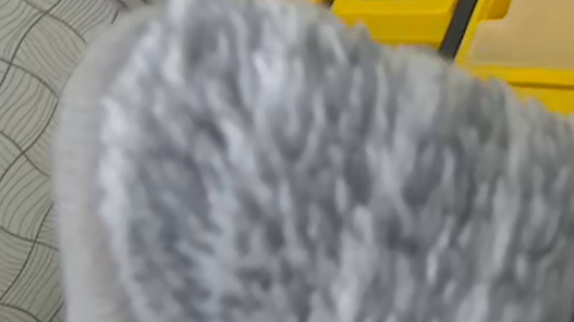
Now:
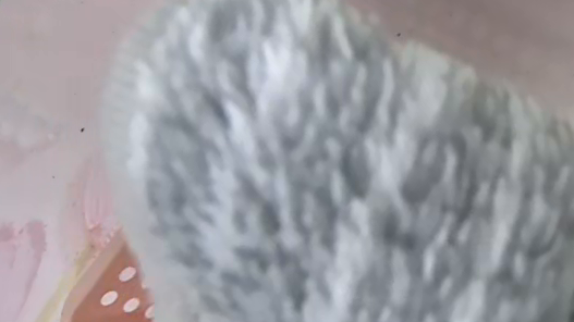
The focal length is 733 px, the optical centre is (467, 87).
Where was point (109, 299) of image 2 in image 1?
out of view
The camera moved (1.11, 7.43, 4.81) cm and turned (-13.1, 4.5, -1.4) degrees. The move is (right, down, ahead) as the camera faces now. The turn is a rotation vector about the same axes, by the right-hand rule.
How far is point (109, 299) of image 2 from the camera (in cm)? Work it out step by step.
Same point in image 1: out of view, so can't triangulate
Estimated depth ≈ 39.0 cm
